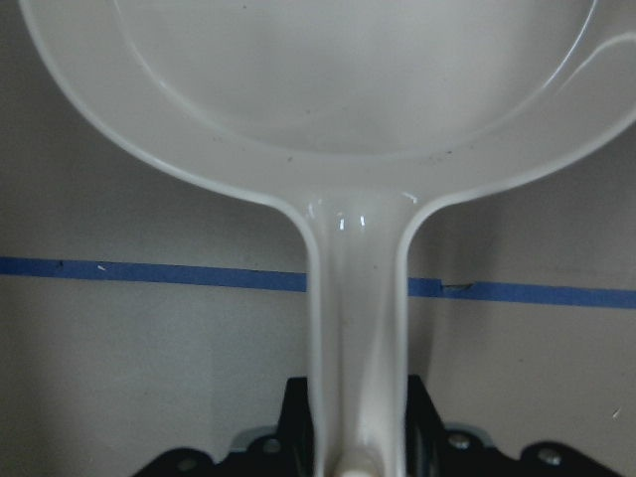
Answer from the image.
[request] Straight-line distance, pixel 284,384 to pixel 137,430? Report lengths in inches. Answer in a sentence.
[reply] I'd say 3.6 in.
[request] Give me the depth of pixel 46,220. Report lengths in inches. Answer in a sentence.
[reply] The camera is 9.0 in from pixel 46,220.
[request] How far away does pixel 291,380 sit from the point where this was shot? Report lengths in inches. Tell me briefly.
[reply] Depth: 6.1 in.
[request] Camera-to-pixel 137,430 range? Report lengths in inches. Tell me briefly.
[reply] 10.3 in, roughly.
